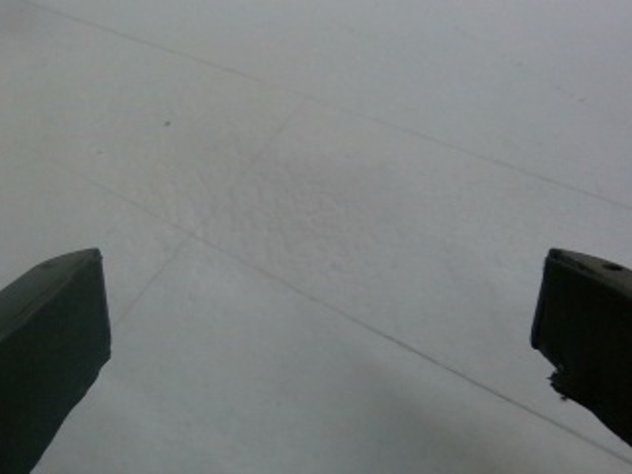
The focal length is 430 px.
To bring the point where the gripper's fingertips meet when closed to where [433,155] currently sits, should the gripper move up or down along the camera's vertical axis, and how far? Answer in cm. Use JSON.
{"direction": "up", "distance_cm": 4.2}

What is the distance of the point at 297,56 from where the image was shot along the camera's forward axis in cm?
23.0

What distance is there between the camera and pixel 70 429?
0.128m

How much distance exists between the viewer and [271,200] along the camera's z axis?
0.177 m

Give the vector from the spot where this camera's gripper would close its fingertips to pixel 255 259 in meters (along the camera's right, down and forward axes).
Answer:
(-0.022, 0.002, 0.049)

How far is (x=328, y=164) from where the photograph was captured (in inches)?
7.37

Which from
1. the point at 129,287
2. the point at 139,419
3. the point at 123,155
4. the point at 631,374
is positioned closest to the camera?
the point at 631,374

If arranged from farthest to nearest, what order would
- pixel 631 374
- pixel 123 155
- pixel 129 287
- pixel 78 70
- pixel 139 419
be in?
pixel 78 70, pixel 123 155, pixel 129 287, pixel 139 419, pixel 631 374

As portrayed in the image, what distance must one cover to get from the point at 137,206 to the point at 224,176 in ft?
0.127

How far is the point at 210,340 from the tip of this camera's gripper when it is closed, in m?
0.056

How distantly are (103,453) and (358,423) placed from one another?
0.257 feet

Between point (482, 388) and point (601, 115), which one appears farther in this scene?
point (601, 115)

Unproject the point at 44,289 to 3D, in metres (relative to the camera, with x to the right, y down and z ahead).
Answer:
(-0.044, 0.008, 0.065)

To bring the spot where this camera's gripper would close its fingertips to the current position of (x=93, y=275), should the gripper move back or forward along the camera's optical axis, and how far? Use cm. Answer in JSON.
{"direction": "back", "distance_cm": 3.5}

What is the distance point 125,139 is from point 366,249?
12.4 centimetres

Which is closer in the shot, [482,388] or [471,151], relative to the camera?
[482,388]

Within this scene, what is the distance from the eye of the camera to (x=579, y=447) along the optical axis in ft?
0.423

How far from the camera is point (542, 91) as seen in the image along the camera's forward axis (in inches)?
8.39

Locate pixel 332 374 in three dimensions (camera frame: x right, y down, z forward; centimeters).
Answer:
(0.5, 4.4, 13.9)

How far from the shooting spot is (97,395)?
5.28 inches

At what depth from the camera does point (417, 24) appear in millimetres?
245

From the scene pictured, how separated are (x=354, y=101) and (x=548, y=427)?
152mm

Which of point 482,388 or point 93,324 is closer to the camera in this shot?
point 93,324

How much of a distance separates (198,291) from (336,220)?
0.060 m

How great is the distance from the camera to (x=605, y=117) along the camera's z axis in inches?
7.99

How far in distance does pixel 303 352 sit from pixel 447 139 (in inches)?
4.54

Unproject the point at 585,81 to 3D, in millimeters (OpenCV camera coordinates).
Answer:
(129, -75, 217)
